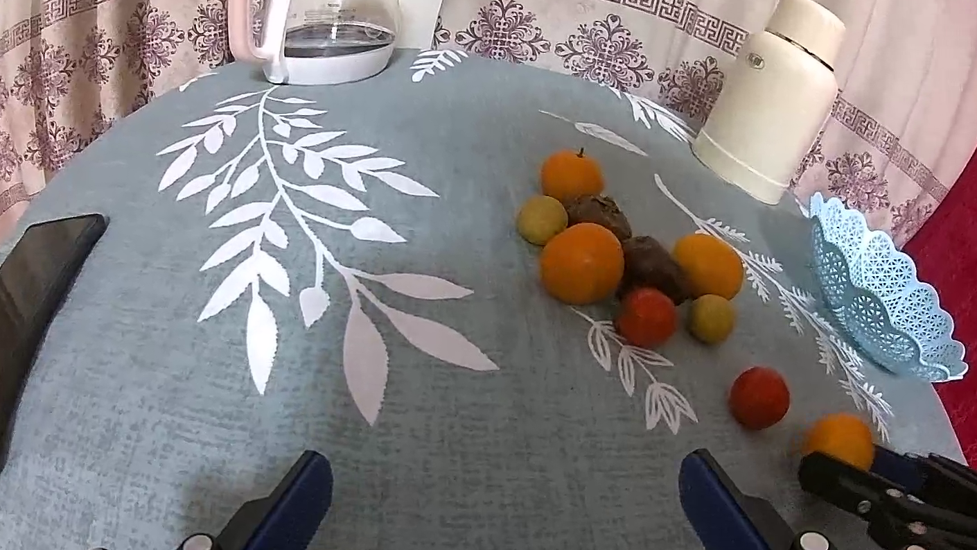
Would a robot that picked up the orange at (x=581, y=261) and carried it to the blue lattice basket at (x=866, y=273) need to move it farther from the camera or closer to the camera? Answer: Farther
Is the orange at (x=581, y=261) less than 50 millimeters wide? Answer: Yep
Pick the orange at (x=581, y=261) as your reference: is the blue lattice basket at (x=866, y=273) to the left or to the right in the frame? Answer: Right
